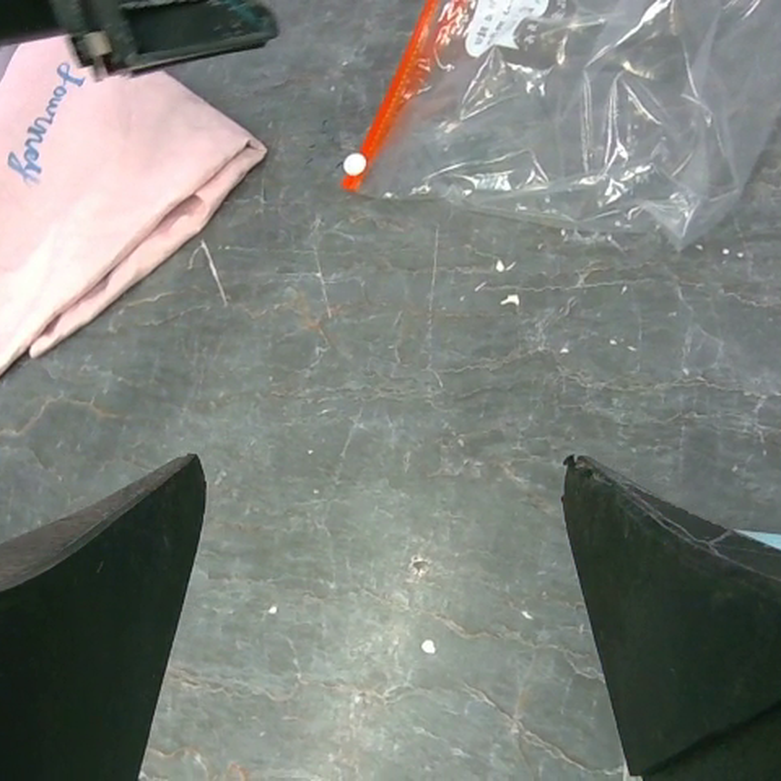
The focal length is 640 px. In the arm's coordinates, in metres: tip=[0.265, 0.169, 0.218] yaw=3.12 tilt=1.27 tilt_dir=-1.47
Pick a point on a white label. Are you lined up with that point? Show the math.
White label: at (492, 23)
Going straight down, the gripper lands at: (532, 555)
Offset right in the picture ≈ 0.009 m (measured in the arm's xy plane; from this camera angle, the point appears left of the landing spot)
Offset up in the picture ≈ 0.336 m
Picture right, in the arm's axes = (cos(yaw), sin(yaw)) = (cos(3.12), sin(3.12)) = (-1.000, 0.022)
Picture up, in the arm's axes = (-sin(yaw), cos(yaw)) = (-0.022, -1.000)
Move = offset right × picture right + offset up × picture up = 0.009 × (-1.000, 0.022) + 0.336 × (-0.022, -1.000) = (-0.016, -0.336) m
New position = tip + move = (0.265, 0.169) + (-0.016, -0.336) = (0.249, -0.167) m
Distance to move = √((-0.016)² + (-0.336)²) = 0.336 m
Lined up (within 0.02 m)? 0.336 ≥ 0.02, so no
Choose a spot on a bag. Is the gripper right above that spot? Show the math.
Bag: at (586, 114)
Going straight down, the gripper lands at: (532, 555)
Offset right in the picture ≈ 0.058 m
Offset up in the picture ≈ 0.270 m
Picture right, in the arm's axes = (cos(yaw), sin(yaw)) = (cos(3.12), sin(3.12)) = (-1.000, 0.022)
Picture up, in the arm's axes = (-sin(yaw), cos(yaw)) = (-0.022, -1.000)
Move = offset right × picture right + offset up × picture up = 0.058 × (-1.000, 0.022) + 0.270 × (-0.022, -1.000) = (-0.064, -0.269) m
New position = tip + move = (0.265, 0.169) + (-0.064, -0.269) = (0.201, -0.100) m
Distance to move = √((-0.064)² + (-0.269)²) = 0.277 m
Lined up (within 0.02 m)? 0.277 ≥ 0.02, so no
